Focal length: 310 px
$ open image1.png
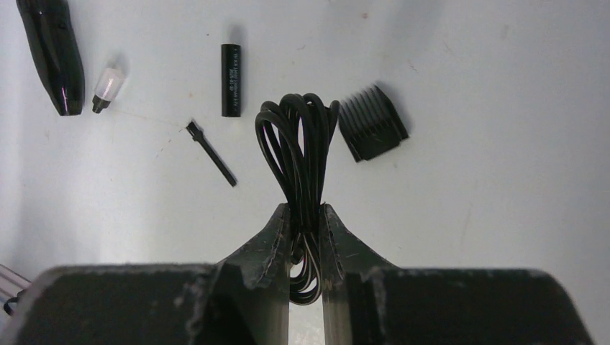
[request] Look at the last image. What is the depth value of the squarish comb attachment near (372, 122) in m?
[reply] 0.259 m
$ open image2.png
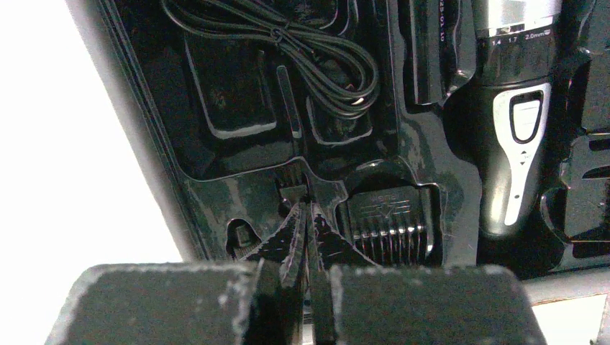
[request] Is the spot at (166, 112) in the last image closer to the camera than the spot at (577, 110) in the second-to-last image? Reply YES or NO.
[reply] YES
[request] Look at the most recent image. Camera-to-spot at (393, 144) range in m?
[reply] 0.144 m
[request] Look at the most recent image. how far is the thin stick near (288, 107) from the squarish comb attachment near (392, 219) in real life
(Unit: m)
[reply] 0.078 m
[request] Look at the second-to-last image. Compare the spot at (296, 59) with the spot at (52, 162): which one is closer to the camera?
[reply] the spot at (296, 59)
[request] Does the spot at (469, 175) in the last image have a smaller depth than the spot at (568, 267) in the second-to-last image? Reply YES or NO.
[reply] YES
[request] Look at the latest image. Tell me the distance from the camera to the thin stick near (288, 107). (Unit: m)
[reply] 0.148 m
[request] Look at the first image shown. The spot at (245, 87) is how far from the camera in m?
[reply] 0.296 m
